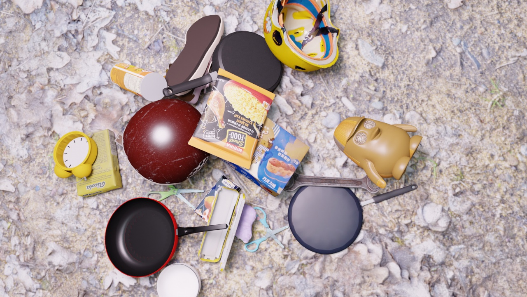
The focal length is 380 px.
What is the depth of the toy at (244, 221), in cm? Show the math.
Opposite edges: (251, 206), (241, 240)
Real span ~ 9.5 cm
Span in the image = sqrt((251 - 241)**2 + (240 - 206)**2) = 35 px
Distance from the camera = focal length * real span / span in the image = 380 * 9.5 / 35 = 103.1 cm
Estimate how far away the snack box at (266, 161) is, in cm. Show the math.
Opposite edges: (223, 159), (276, 195)
Real span ~ 16.9 cm
Span in the image = sqrt((276 - 223)**2 + (195 - 159)**2) = 64 px
Distance from the camera = focal length * real span / span in the image = 380 * 16.9 / 64 = 100.3 cm
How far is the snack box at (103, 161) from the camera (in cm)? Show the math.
Opposite edges: (99, 131), (99, 193)
Real span ~ 18.1 cm
Span in the image = 193 - 131 = 62 px
Distance from the camera = focal length * real span / span in the image = 380 * 18.1 / 62 = 110.9 cm
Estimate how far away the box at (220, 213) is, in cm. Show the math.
Opposite edges: (232, 188), (210, 262)
Real span ~ 20.1 cm
Span in the image = sqrt((232 - 210)**2 + (262 - 188)**2) = 77 px
Distance from the camera = focal length * real span / span in the image = 380 * 20.1 / 77 = 99.2 cm
